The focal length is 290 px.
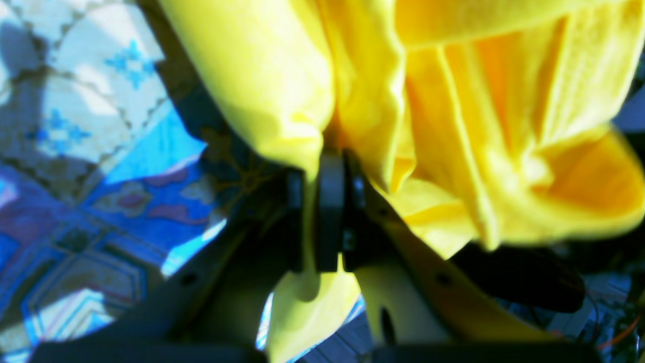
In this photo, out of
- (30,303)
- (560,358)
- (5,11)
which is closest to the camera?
(560,358)

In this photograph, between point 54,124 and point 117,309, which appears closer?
point 54,124

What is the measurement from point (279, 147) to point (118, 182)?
0.05 meters

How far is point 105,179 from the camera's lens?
0.302 feet

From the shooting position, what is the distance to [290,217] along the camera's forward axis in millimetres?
95

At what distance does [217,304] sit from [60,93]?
0.07 meters

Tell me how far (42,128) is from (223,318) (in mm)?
71

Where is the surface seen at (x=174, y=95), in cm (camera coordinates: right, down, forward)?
(-5.0, -2.9, 9.7)

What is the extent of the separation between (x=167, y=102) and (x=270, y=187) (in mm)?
44

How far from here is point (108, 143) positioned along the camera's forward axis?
8.9 cm

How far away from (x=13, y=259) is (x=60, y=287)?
0.02m

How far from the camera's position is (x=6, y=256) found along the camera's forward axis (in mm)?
81

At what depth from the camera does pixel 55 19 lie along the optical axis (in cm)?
7.3

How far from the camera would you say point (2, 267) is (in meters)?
0.08

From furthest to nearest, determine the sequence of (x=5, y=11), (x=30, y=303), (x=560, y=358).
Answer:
(x=30, y=303), (x=5, y=11), (x=560, y=358)

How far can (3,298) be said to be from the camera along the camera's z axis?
8.4 cm

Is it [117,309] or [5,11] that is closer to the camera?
[5,11]

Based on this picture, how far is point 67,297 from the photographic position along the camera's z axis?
9.6 centimetres

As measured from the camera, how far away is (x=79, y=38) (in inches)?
3.03

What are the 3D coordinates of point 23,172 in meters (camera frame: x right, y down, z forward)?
(-0.082, -0.002, 0.078)

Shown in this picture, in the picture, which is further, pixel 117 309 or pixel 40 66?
pixel 117 309

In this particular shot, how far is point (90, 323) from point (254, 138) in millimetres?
90

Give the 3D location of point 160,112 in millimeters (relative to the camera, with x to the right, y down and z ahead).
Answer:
(-54, -23, 96)
